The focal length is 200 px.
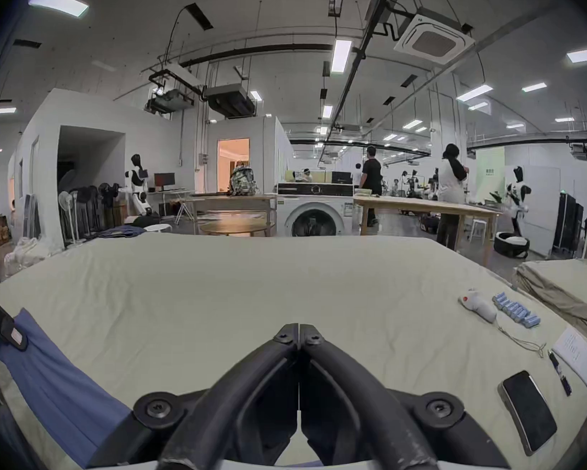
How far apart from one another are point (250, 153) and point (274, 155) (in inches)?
31.48

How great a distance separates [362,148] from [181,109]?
22.879 feet

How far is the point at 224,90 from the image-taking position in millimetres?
4281

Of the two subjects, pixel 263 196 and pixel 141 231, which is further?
pixel 263 196

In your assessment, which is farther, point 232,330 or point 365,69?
point 365,69

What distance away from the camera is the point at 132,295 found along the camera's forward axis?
0.428m

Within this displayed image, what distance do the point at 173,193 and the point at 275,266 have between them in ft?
17.791

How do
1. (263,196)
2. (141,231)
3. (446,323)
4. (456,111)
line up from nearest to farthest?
(446,323)
(141,231)
(263,196)
(456,111)

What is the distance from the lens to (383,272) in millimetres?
610

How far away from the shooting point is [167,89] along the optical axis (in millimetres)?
3913

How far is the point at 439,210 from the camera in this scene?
145.6 cm

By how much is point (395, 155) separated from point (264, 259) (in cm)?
871.1

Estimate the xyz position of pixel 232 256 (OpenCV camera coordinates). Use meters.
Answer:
(-0.235, 0.084, 0.763)

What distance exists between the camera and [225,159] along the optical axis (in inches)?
257.93

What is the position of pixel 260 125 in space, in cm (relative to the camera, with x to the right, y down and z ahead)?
(-106.9, -353.5, 591.2)

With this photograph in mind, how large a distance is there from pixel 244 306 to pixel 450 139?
7374mm

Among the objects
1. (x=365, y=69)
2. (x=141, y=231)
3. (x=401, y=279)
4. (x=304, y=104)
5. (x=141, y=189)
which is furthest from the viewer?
(x=304, y=104)

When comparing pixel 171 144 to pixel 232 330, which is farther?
pixel 171 144

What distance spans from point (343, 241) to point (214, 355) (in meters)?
0.799

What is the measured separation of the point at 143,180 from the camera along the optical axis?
10.281 ft

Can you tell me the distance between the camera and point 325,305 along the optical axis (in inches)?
17.83

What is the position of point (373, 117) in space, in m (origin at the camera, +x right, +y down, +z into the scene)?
(3.661, -5.436, 7.874)

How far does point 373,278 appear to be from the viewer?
57.8cm
